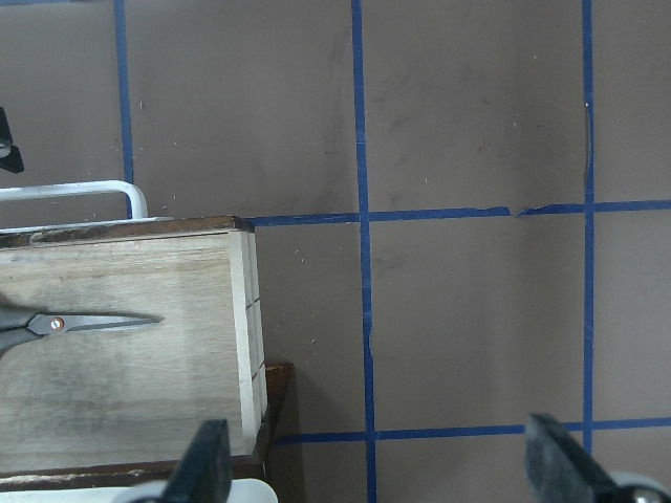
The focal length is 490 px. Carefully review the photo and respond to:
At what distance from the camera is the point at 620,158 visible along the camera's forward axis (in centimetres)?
51.2

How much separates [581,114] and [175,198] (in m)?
0.43

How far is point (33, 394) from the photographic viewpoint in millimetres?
396

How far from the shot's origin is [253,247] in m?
0.39

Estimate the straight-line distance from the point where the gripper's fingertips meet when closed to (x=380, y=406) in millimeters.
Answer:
387

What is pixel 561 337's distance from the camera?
52.6 centimetres

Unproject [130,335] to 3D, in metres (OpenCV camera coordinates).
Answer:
(-0.168, 0.067, 0.397)

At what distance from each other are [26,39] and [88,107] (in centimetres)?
9.2

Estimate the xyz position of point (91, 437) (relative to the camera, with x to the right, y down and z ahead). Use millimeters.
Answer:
(-200, 150, 396)

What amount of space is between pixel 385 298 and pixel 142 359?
0.25m

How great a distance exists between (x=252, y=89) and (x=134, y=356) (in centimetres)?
28.5

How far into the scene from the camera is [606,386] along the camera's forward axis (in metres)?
0.53

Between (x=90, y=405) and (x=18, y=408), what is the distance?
60 millimetres

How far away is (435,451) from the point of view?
0.54 m

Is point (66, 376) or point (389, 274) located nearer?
point (66, 376)

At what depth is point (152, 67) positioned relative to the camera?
1.634 ft

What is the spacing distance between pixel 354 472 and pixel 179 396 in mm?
238

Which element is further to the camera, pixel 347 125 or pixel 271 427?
pixel 347 125

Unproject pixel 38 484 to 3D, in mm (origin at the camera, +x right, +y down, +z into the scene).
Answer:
(-217, 168, 351)

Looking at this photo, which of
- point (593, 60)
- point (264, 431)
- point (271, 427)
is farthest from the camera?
point (593, 60)

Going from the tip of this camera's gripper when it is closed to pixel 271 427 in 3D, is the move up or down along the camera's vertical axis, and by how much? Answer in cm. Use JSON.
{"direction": "down", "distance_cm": 8.7}

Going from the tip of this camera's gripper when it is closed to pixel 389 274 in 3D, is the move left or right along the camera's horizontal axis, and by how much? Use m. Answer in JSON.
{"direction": "right", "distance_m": 0.044}

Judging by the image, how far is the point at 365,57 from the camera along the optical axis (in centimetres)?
50.0

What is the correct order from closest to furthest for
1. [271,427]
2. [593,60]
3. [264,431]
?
1. [264,431]
2. [271,427]
3. [593,60]

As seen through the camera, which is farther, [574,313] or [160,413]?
[574,313]

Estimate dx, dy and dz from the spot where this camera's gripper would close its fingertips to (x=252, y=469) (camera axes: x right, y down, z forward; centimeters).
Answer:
(-7.2, 9.5, 18.2)

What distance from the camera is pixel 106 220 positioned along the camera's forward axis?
51.1 cm
